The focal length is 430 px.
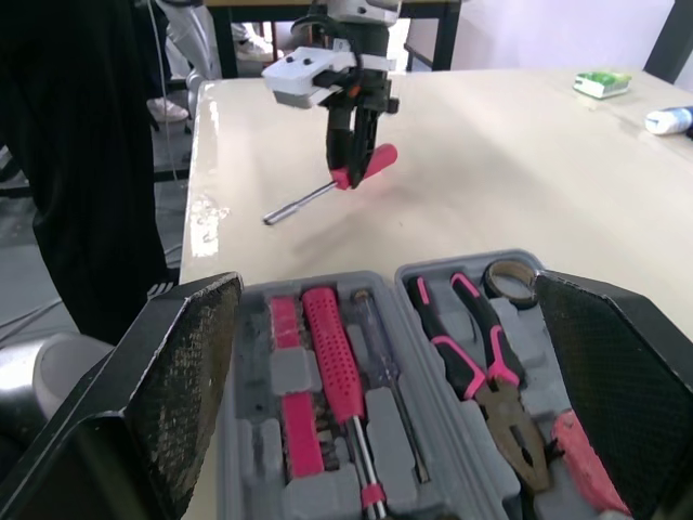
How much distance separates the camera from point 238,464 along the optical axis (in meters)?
0.220

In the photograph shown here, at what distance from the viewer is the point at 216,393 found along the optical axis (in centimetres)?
8.1

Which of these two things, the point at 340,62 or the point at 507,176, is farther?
the point at 507,176

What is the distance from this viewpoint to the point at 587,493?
20.9 cm

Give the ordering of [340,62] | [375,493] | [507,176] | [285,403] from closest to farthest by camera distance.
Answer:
1. [375,493]
2. [285,403]
3. [340,62]
4. [507,176]

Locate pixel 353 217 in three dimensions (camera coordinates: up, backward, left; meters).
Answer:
(0.043, -0.400, -0.007)

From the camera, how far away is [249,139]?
53.0 centimetres

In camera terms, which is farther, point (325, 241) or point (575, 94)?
point (575, 94)

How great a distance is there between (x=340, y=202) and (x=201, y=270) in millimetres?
149

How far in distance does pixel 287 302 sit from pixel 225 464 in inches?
4.53

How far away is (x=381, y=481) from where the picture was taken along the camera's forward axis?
0.702 ft

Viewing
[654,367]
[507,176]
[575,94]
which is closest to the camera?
[654,367]

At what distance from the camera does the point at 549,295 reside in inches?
3.67

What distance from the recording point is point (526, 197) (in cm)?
43.4

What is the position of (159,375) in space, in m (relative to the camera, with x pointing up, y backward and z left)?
(-0.016, -0.061, 0.027)

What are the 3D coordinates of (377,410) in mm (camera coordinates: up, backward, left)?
(-85, -243, -18)

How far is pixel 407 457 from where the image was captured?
224mm

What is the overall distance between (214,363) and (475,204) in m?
0.381

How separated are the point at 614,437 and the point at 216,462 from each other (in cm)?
21.4

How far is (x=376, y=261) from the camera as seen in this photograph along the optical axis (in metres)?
0.354

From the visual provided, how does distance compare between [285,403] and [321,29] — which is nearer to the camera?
[285,403]

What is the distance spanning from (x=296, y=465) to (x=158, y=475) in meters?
0.173

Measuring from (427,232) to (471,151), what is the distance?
0.595 ft
